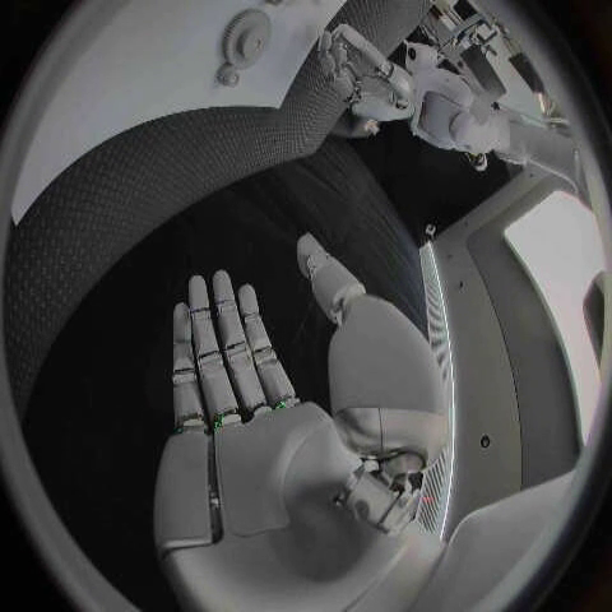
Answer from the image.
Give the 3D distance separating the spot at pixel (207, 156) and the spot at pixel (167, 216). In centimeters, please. 9.5cm
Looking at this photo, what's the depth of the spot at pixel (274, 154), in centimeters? 38.1cm
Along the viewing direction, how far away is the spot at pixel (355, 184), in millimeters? 1691mm
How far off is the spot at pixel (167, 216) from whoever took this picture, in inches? 8.0in
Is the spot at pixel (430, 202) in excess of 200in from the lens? no
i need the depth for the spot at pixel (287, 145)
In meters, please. 0.397m
